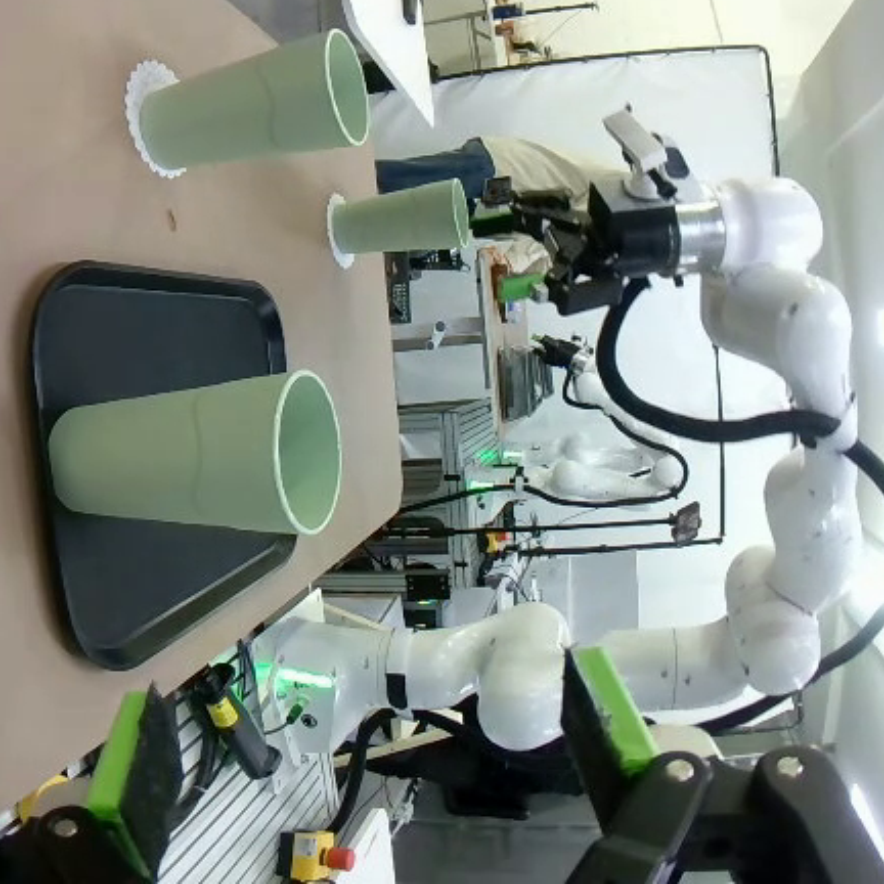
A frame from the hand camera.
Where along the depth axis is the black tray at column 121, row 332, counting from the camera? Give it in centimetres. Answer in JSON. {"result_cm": 49.4}
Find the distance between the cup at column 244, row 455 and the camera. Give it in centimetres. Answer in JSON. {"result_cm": 35.3}
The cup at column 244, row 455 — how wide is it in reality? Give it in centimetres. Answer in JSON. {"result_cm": 7.1}
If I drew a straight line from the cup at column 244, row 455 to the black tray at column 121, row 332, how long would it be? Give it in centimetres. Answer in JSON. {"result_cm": 19.5}
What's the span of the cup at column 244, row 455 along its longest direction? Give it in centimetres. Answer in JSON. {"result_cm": 16.8}
